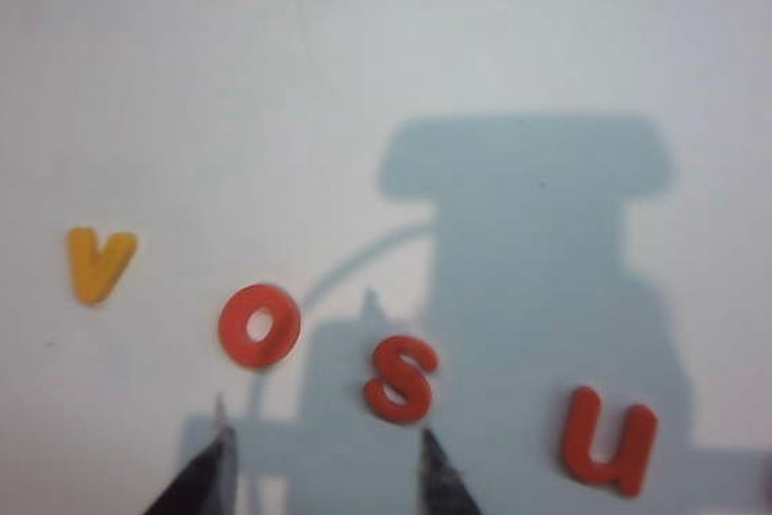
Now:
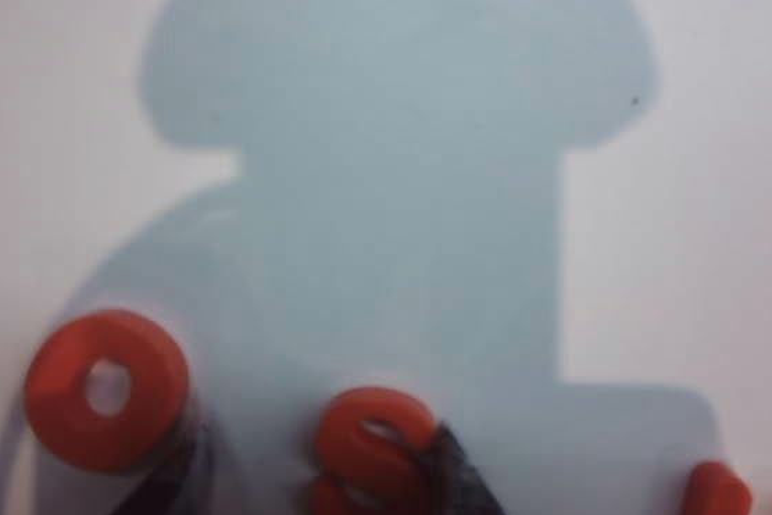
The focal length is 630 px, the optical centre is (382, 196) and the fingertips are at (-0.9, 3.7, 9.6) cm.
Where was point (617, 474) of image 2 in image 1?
[533, 389]
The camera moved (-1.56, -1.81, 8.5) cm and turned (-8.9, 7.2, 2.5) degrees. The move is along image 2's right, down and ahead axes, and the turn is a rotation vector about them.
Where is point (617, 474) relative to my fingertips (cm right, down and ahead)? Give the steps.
In image 1: (533, 389)
Lens distortion: small
With the camera's turn undone = (533, 389) rotated by (8.9, -7.2, -2.5) degrees = (453, 278)
Parallax in y = 278 - 474 = -196 px
Pixels from centre = 278 - 196 = 82 px
Depth = (focal length * move down - pixels from centre * move ahead) / parallax = (630 * (-1.81) - 82 * 8.5) / (-196) = (-1140.3 - 697) / (-196) = -1837.3 / (-196) = 9.4 cm
Right of the camera = (x - centre x) * depth / focal length = (617 - 382) * 9.4 / 630 = 3.5 cm
Down from the camera = (y - centre y) * depth / focal length = (474 - 196) * 9.4 / 630 = 4.1 cm
From the fingertips = (right, down, depth) - fingertips = (3.5, 4.1, 9.4) - (-0.9, 3.7, 9.6) = (4.4, 0.4, -0.2) cm
Between the fingers? maybe
